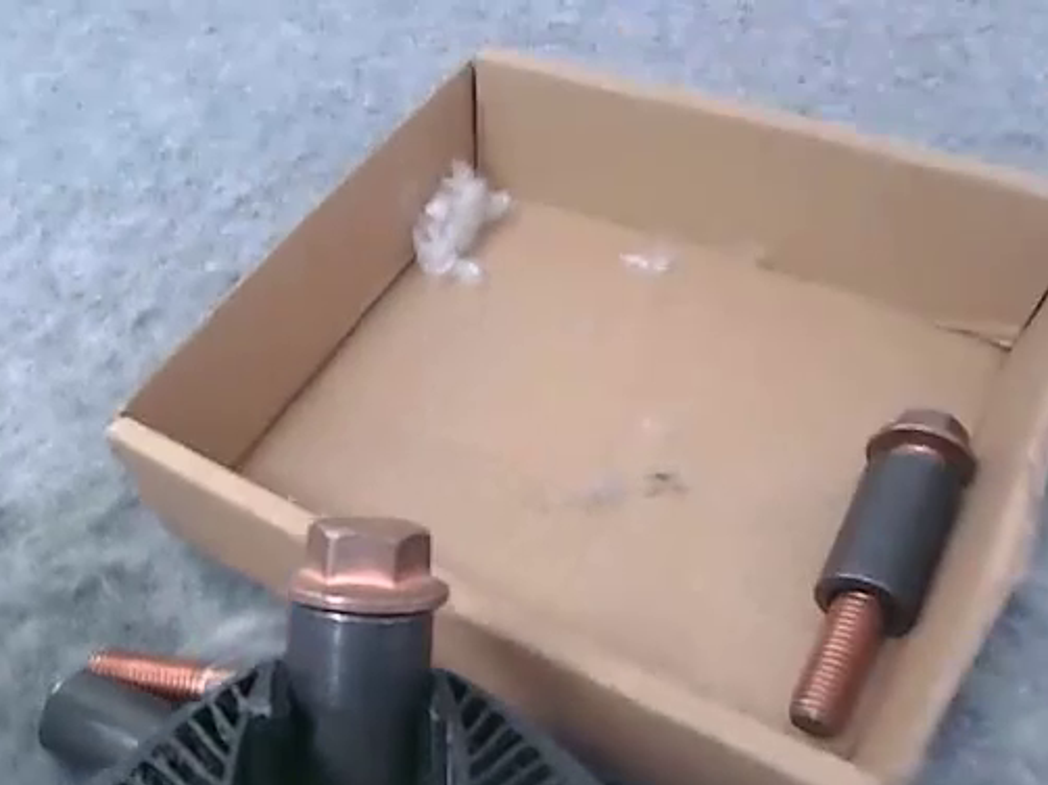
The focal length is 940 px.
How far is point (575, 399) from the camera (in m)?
0.234
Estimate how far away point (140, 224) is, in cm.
32.0
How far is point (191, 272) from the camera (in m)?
0.298
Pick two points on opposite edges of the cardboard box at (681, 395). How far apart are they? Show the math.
Physical span ≈ 16.7 cm
Edges: (321, 203), (1015, 574)
Span in the image = √((1015 - 321)² + (574 - 203)²) = 787 px
